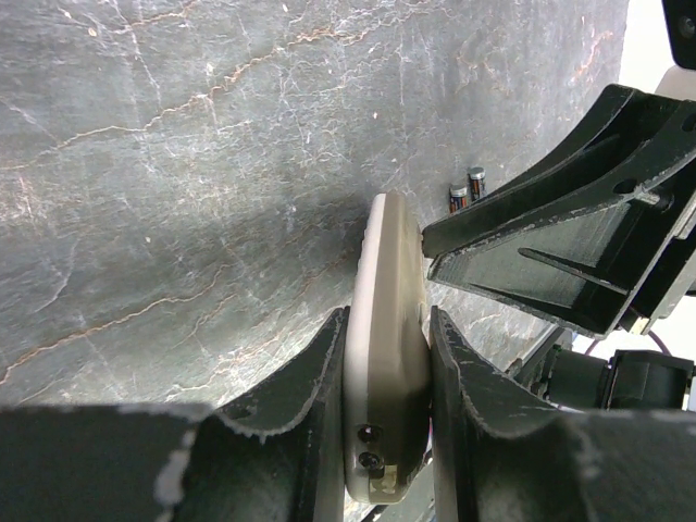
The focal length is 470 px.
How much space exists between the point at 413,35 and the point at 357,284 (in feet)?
0.492

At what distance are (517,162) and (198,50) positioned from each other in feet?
0.926

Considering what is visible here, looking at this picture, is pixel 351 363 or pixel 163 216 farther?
pixel 163 216

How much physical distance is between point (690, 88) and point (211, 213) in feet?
0.677

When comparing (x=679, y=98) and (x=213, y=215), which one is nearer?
(x=213, y=215)

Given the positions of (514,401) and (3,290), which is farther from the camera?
(3,290)

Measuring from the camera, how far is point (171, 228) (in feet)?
0.484

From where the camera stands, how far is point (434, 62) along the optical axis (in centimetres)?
24.5

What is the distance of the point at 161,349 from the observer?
0.498ft

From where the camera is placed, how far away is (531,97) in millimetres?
365

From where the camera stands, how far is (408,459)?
107 mm

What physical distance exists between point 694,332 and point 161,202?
778mm

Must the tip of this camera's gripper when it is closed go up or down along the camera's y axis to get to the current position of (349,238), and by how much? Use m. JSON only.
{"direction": "up", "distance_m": 0.030}

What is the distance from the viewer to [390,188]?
9.20 inches

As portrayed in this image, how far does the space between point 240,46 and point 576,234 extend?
0.142 meters

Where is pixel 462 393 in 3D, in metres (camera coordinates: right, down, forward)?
(0.021, 0.024, 0.082)

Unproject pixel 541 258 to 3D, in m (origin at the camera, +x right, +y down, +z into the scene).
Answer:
(0.078, -0.001, 0.183)

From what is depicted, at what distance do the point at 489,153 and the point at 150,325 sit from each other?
25.2cm

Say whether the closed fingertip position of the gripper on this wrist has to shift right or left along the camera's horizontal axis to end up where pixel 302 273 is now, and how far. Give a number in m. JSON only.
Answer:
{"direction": "left", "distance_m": 0.032}

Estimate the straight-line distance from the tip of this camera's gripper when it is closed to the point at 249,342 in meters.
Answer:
0.059

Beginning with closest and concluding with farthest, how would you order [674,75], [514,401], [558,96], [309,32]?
[514,401] < [309,32] < [674,75] < [558,96]

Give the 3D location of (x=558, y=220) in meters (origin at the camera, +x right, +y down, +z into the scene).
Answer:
(0.081, -0.016, 0.172)

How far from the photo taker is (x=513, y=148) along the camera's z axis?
0.352 meters

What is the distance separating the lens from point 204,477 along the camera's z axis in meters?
0.040

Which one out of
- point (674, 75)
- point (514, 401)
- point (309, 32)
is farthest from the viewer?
point (674, 75)

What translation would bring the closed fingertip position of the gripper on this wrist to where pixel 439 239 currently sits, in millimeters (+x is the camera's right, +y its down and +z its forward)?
(27, -29, 57)

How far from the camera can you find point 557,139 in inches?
17.17
